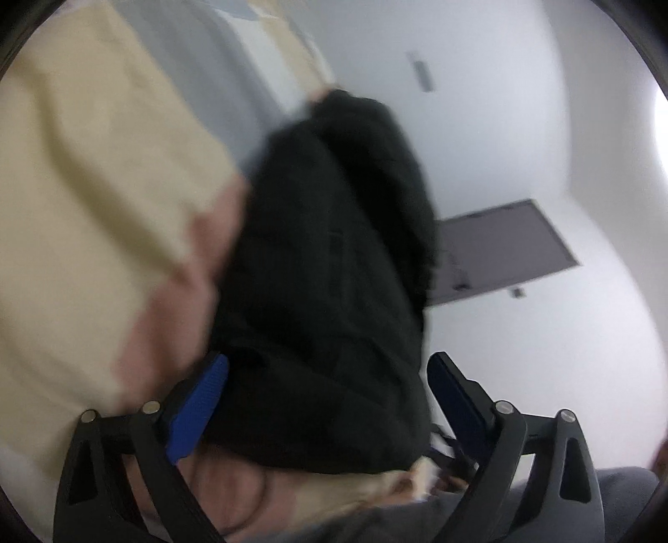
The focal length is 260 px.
Operator: Say how much deeper the grey door at (501, 250) sits than the surface at (427, 297). I need it in centimeters.
Robot: 121.0
Operator: I need to know which of the surface at (480, 442) and the surface at (528, 224) is farther from the camera.
Robot: surface at (528, 224)
Operator: How far from the surface at (427, 297) is the grey door at (501, 250) (centimeters)?
Robot: 172.7
